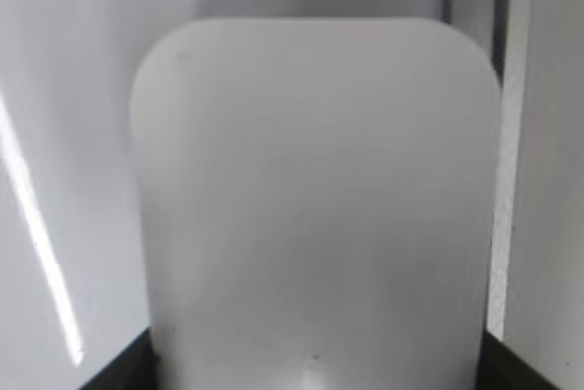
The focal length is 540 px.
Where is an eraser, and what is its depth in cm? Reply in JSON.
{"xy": [316, 220], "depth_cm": 9.1}
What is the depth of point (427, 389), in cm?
10.1
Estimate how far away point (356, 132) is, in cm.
8.6
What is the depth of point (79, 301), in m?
0.164
